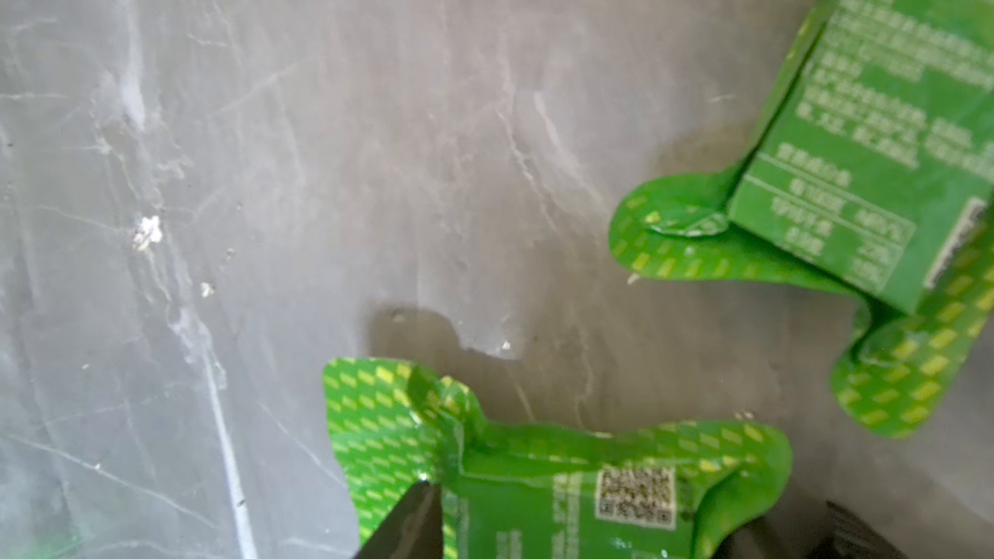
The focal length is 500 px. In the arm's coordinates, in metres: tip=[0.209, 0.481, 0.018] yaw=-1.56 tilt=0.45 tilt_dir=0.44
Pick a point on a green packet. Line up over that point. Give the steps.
Green packet: at (583, 520)
Going straight down, the gripper lands at: (562, 509)
Error right in the image ≈ 0.007 m
Error up in the image ≈ 0.011 m, after correcting for the viewing angle (in raw pixels, the point is below the landing spot)
Image right, in the arm's axes = (cos(yaw), sin(yaw)) = (cos(-1.56), sin(-1.56)) = (0.011, -1.000)
Image up, in the arm's axes = (-sin(yaw), cos(yaw)) = (1.000, 0.011)
Move = error right * image right + error up * image up = 0.007 * (0.011, -1.000) + 0.011 * (1.000, 0.011) = (0.011, -0.007) m
Target = tip + move = (0.209, 0.481) + (0.011, -0.007) = (0.220, 0.474) m
Length of the move = sqrt(0.011^2 + (-0.007)^2) = 0.013 m
Lined up before the move (within 0.02 m)? 0.013 < 0.02, so yes
